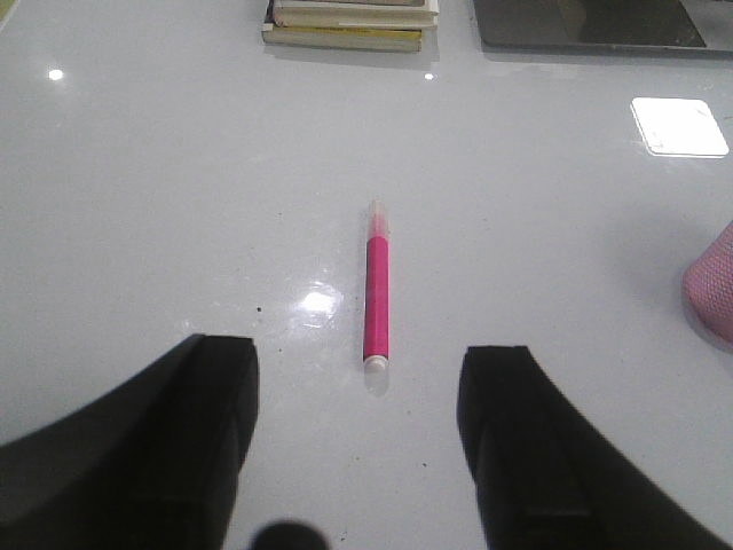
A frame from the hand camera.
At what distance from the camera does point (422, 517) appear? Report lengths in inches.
Close to 12.0 inches.

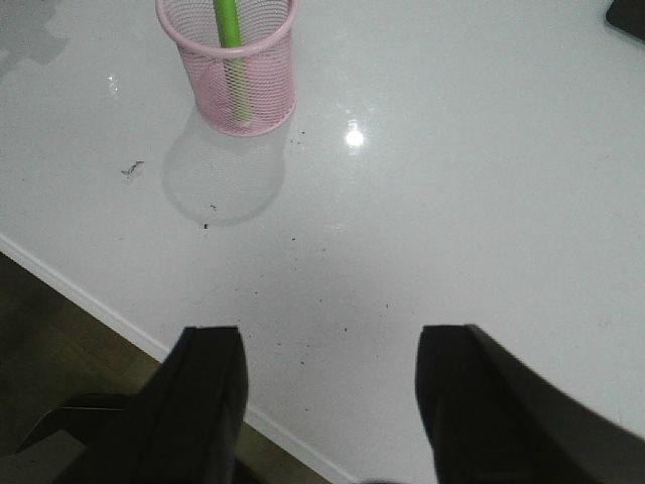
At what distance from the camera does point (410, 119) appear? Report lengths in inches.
Close to 15.9 inches.

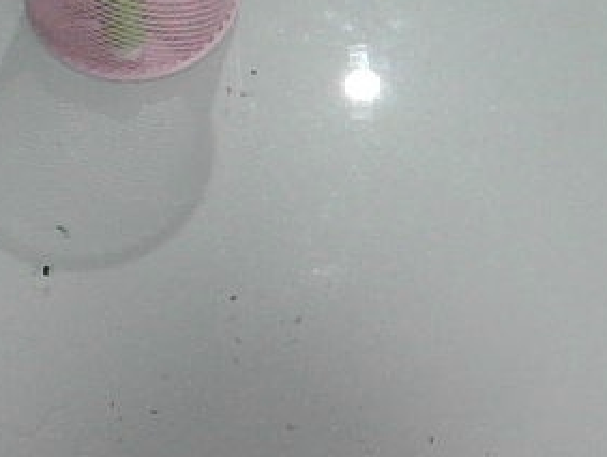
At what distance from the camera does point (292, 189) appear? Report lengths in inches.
Close to 14.9 inches.

